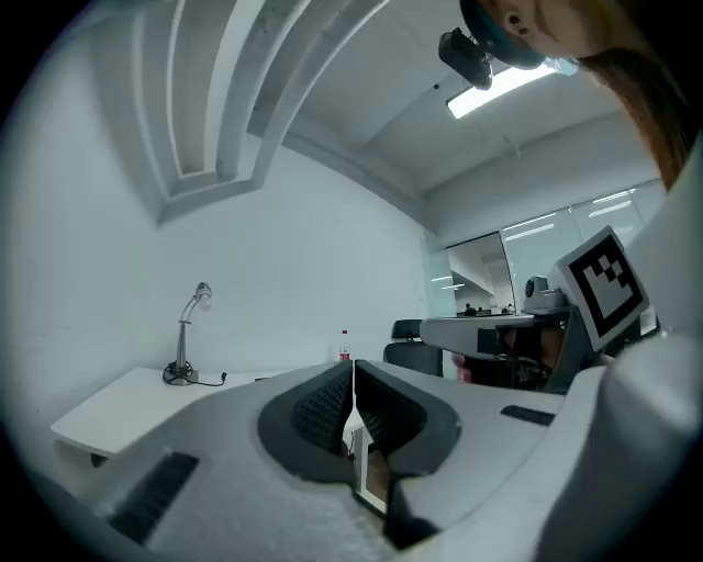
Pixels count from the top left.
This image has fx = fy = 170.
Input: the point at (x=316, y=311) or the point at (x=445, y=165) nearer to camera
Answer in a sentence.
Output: The point at (x=316, y=311) is closer.
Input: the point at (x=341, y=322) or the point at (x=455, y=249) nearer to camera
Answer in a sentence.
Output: The point at (x=341, y=322) is closer.
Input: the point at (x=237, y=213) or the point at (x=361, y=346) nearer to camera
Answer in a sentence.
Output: The point at (x=237, y=213) is closer.
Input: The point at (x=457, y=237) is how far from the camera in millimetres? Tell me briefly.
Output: Looks like 2364 mm.
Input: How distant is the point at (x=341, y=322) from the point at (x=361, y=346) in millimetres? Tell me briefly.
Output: roughly 266 mm
